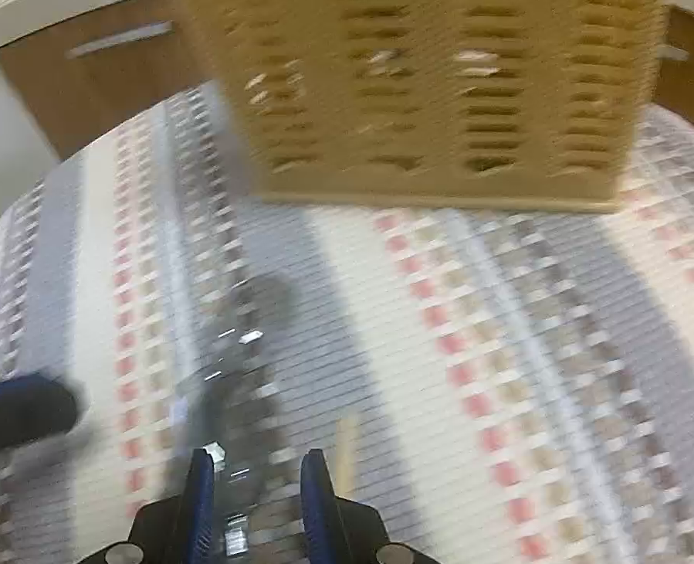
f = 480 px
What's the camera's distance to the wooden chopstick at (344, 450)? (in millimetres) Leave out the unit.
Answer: 150
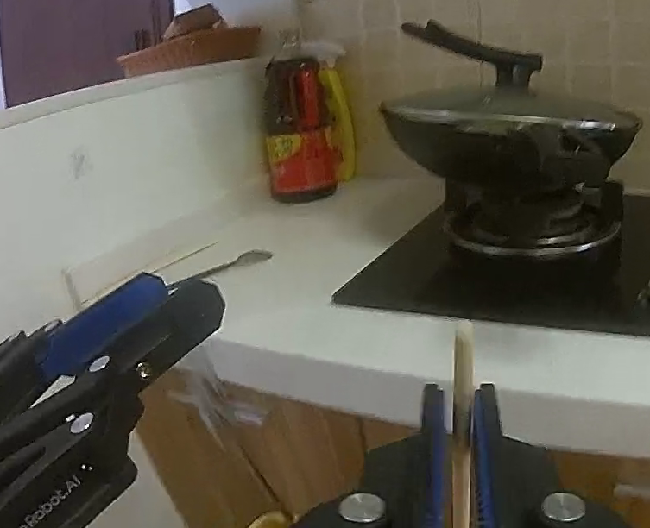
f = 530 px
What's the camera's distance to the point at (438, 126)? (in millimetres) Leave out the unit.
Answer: 504
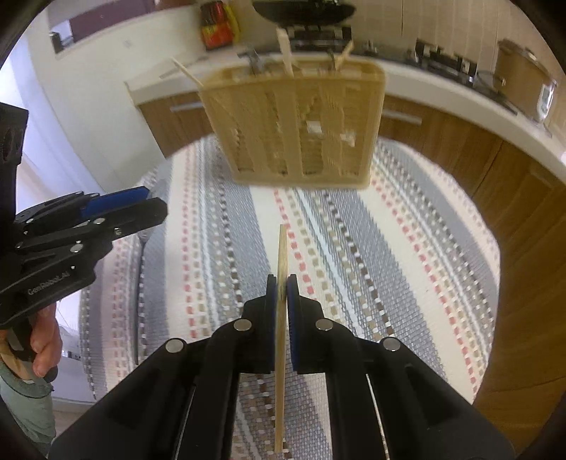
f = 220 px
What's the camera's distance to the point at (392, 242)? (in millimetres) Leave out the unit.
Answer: 213
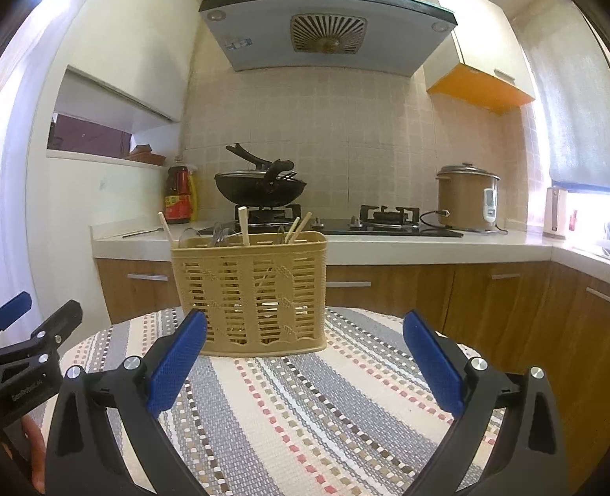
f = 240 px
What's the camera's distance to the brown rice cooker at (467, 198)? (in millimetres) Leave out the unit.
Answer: 721
